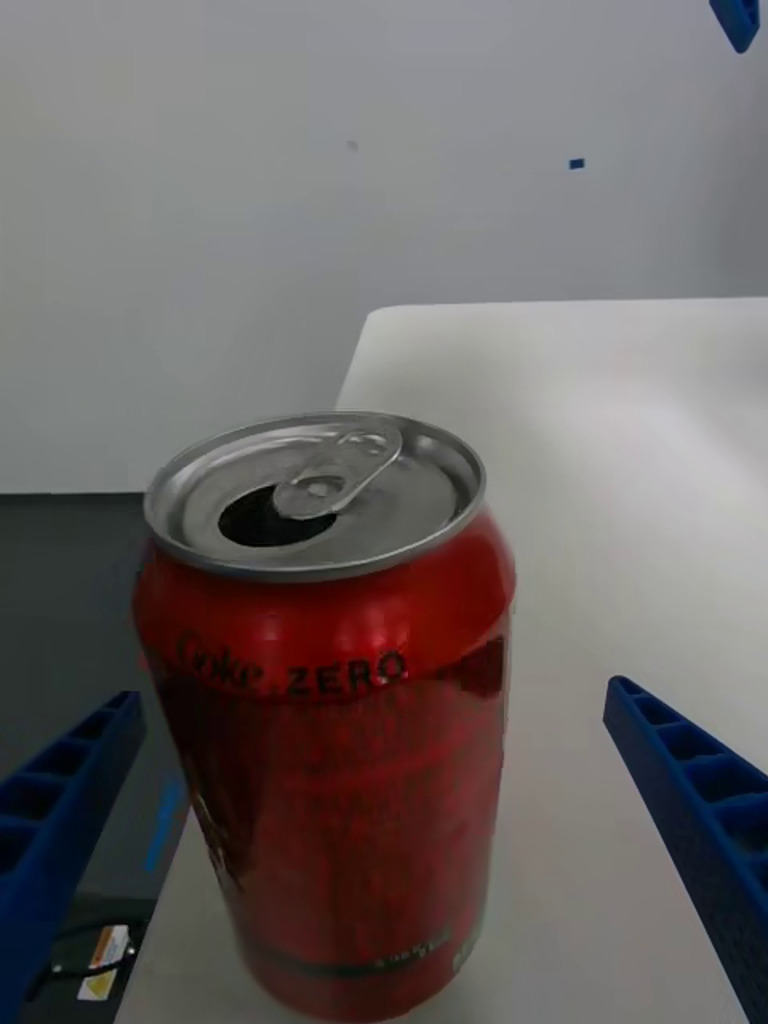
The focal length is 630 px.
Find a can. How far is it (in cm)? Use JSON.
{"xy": [327, 652], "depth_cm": 8.9}
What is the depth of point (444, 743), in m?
0.10
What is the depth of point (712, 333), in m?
0.65
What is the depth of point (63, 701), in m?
1.39
